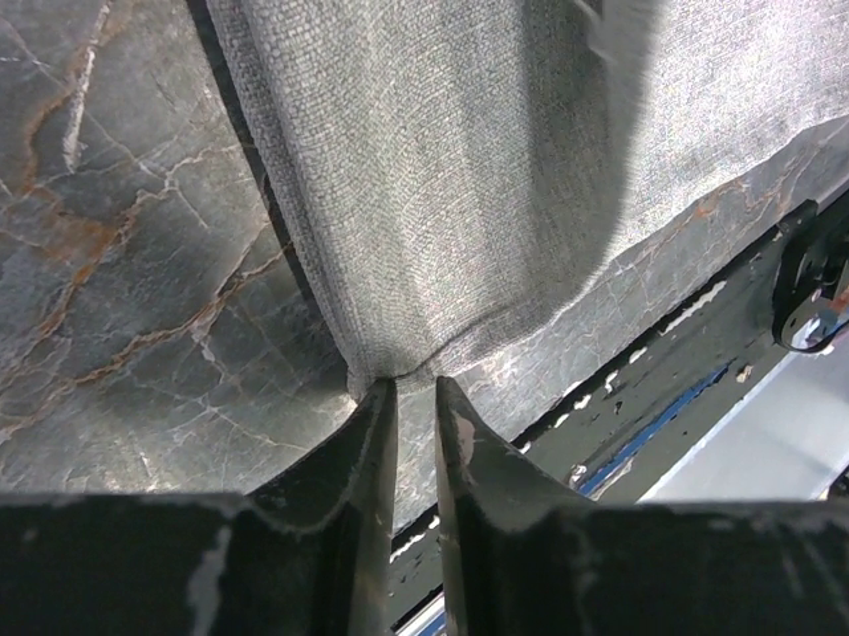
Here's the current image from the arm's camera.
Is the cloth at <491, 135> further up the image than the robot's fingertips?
Yes.
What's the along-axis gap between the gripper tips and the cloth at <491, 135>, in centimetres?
4.4 centimetres.
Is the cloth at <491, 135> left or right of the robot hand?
Right.
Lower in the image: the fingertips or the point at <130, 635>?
The point at <130, 635>.
